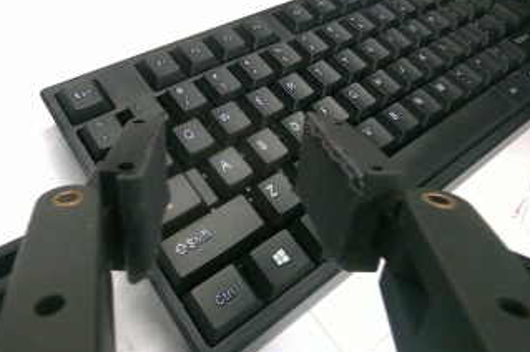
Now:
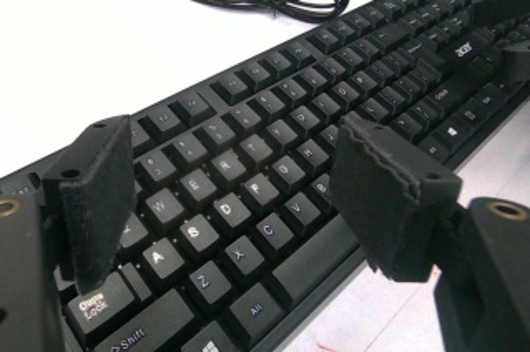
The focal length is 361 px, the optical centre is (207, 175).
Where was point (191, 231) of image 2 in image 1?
[259, 143]
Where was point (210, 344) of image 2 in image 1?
[280, 251]
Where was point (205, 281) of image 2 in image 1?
[273, 191]
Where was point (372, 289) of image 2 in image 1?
hidden
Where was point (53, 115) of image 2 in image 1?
[111, 37]
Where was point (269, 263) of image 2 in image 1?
hidden
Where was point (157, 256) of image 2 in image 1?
[224, 164]
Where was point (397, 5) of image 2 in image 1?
out of view
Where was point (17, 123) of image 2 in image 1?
[74, 42]
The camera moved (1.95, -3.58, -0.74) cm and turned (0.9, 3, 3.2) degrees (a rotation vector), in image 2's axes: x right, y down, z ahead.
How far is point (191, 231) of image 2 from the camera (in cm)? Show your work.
Match in image 1: (259, 143)
Lens distortion: small
Corrected for the turn = (259, 143) rotated by (-0.9, -3, -3.2) degrees = (238, 147)
Disparity in y = 147 − 231 = -84 px
Pixels from centre = 147 − 175 = -28 px
Depth = (focal length × move down − pixels from centre × move ahead) ÷ disparity = (361 × (-3.58) − (-28) × (-0.74)) ÷ (-84) = (-1292.38 − 20.72) ÷ (-84) = -1313.1 ÷ (-84) = 15.6 cm
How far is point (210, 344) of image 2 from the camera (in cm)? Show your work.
Match in image 1: (280, 251)
Lens distortion: small
Corrected for the turn = (280, 251) rotated by (-0.9, -3, -3.2) degrees = (265, 253)
Disparity in y = 253 − 344 = -91 px
Pixels from centre = 253 − 175 = 78 px
Depth = (focal length × move down − pixels from centre × move ahead) ÷ disparity = (361 × (-3.58) − 78 × (-0.74)) ÷ (-91) = (-1292.38 − (-57.72)) ÷ (-91) = -1234.66 ÷ (-91) = 13.6 cm
